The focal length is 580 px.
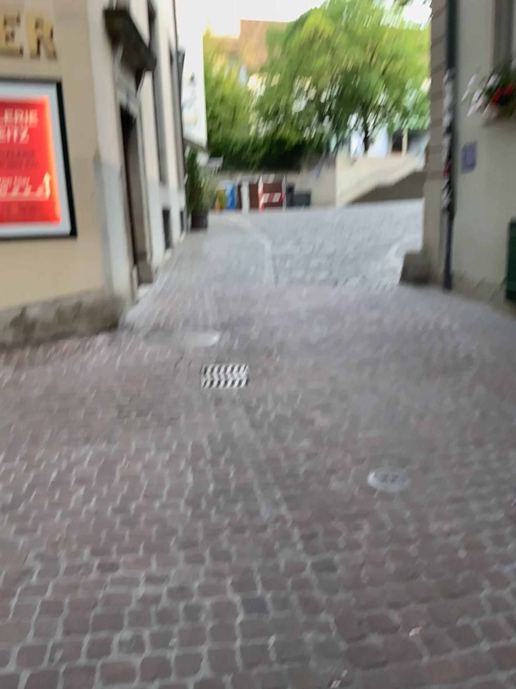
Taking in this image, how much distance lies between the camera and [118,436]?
135 inches

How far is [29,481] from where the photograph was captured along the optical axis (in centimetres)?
285

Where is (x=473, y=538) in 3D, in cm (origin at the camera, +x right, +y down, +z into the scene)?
(88, 81, 238)

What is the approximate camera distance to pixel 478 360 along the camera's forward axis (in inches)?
181

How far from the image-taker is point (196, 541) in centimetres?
239

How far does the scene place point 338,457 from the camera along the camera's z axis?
3.12 metres

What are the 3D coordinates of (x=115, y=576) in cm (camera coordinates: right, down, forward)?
(-54, 87, 216)

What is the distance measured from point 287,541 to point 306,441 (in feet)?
3.22

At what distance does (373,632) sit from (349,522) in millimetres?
635

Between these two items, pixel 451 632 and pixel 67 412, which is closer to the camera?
pixel 451 632

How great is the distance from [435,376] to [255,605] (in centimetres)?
270

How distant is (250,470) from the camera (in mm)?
2998

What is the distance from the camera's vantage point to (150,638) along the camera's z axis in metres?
1.88

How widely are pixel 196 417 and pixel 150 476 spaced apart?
82 cm

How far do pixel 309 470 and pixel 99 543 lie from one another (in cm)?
112

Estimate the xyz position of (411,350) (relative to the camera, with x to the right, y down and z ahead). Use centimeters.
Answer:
(130, 6, 493)

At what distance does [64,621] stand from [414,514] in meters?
1.49

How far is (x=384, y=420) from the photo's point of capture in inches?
141

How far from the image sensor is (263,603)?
204 centimetres
